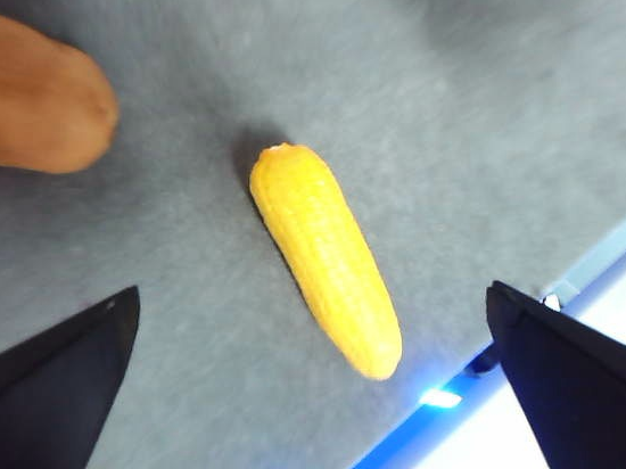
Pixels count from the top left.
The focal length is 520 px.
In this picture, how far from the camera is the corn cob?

25.5 centimeters

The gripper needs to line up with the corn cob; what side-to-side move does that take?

0.4 centimeters right

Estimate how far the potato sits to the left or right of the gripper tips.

11.1 centimeters left

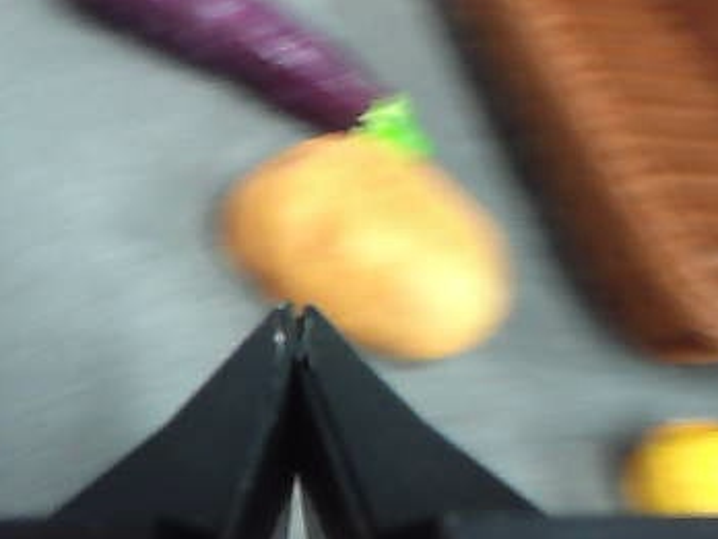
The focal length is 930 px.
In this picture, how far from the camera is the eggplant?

37.0 centimeters

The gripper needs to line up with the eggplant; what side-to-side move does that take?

2.9 centimeters left

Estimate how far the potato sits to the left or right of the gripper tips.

2.4 centimeters right

